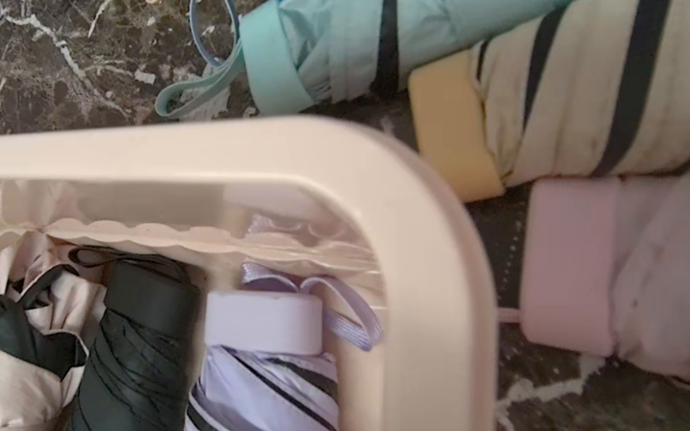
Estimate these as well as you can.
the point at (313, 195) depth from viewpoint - 97 millimetres
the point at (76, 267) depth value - 205 millimetres
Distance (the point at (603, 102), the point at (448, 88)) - 48 millimetres
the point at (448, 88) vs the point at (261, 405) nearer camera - the point at (261, 405)
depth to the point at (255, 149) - 100 millimetres
